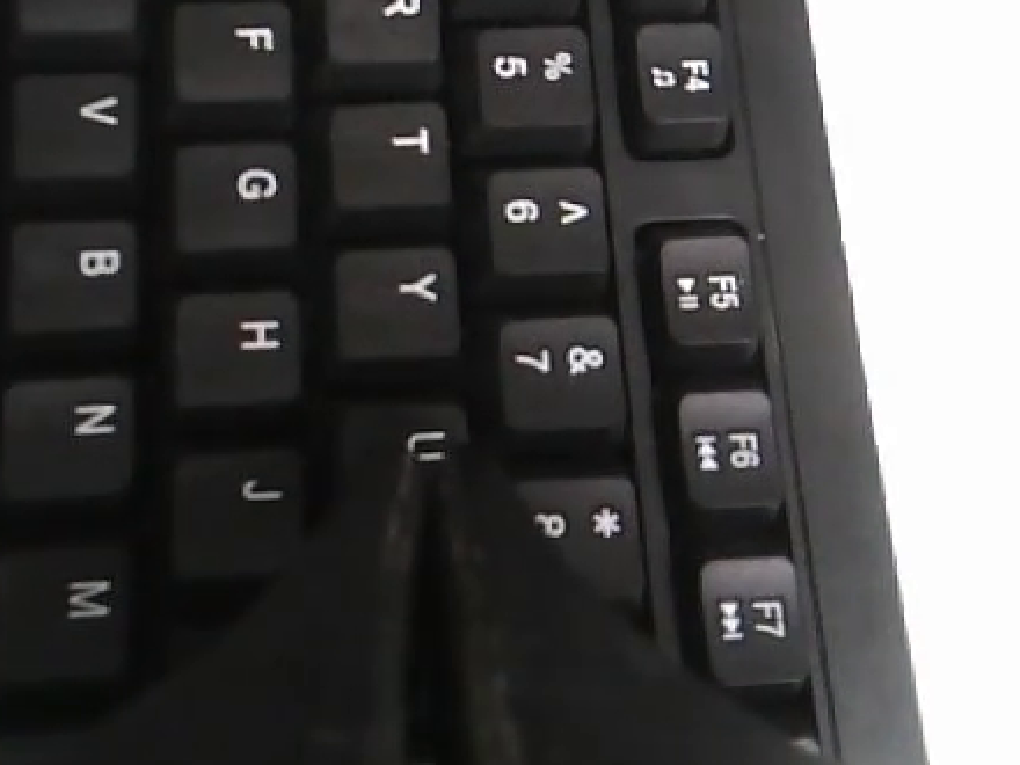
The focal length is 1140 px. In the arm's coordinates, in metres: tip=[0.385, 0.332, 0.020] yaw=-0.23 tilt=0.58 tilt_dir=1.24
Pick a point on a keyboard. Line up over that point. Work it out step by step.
Keyboard: pixel (191, 128)
Going straight down, the gripper lands at: (420, 585)
Offset right in the image ≈ -0.029 m
Offset up in the image ≈ 0.054 m
Image right, in the arm's axes = (cos(yaw), sin(yaw)) = (cos(-0.23), sin(-0.23)) = (0.974, -0.228)
Image up, in the arm's axes = (-sin(yaw), cos(yaw)) = (0.228, 0.974)
Move = offset right · image right + offset up · image up = -0.029 · (0.974, -0.228) + 0.054 · (0.228, 0.974) = (-0.016, 0.059) m
New position = tip + move = (0.385, 0.332) + (-0.016, 0.059) = (0.369, 0.391) m
Distance to move = √((-0.016)² + 0.059²) = 0.061 m
Already lined up (within 0.02 m)? 0.061 ≥ 0.02, so no
